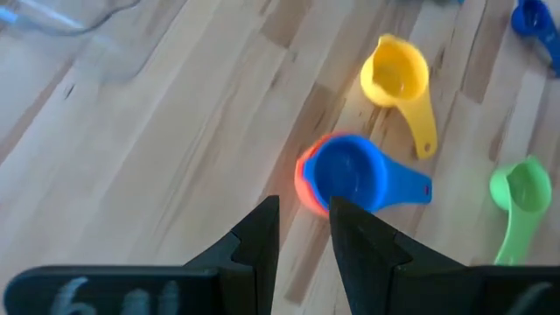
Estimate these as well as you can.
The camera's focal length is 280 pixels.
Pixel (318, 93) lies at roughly 32.9 cm from the camera.
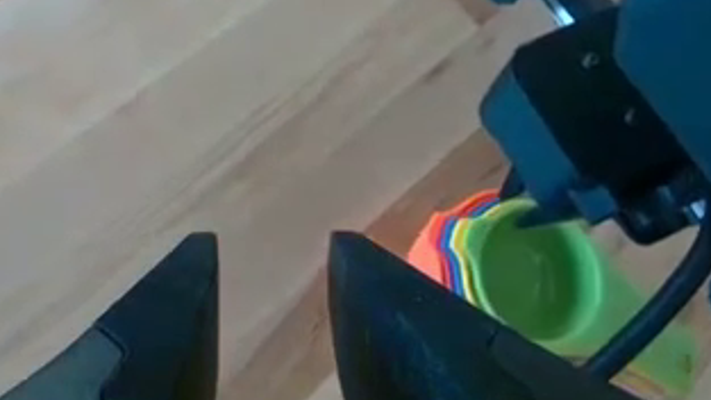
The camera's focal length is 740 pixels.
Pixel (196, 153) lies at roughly 38.8 cm from the camera.
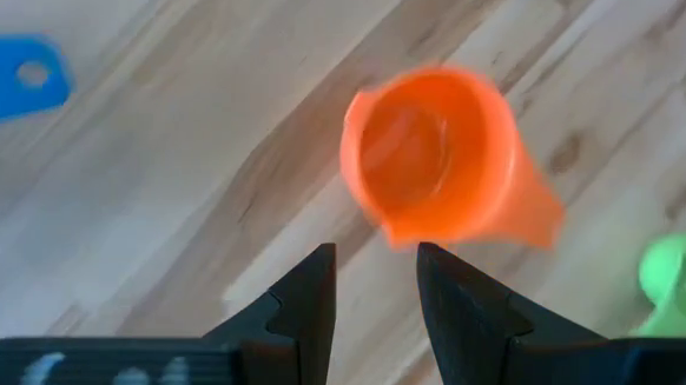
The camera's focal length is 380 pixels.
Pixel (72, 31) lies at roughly 18.5 cm from the camera.
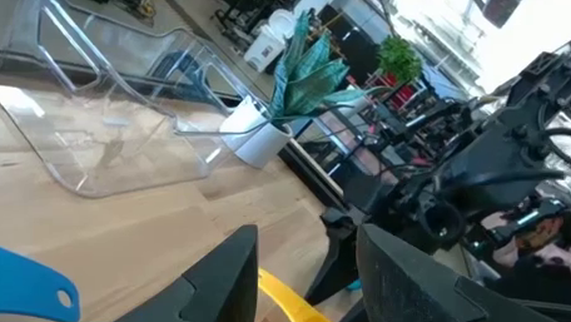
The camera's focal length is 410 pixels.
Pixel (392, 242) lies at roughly 9.3 cm from the camera.
